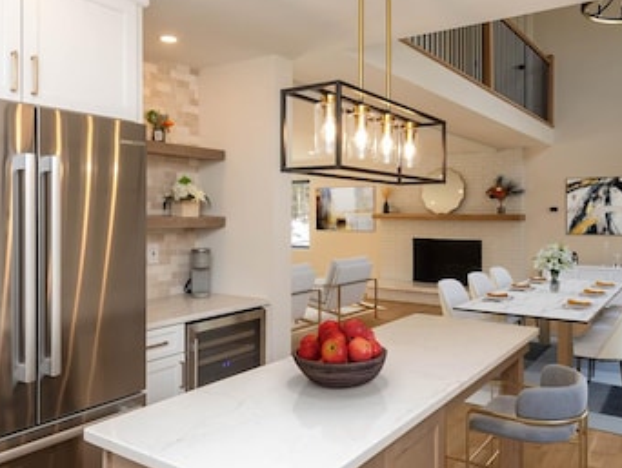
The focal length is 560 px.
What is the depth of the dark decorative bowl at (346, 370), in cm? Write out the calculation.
Opposite edges: (296, 364), (386, 357)
True size ~ 27.2 cm
Size in the image = sqrt((386 - 296)**2 + (364 - 357)**2) = 90 px
Distance = focal length * true size / size in the image = 560 * 27.2 / 90 = 169.2 cm
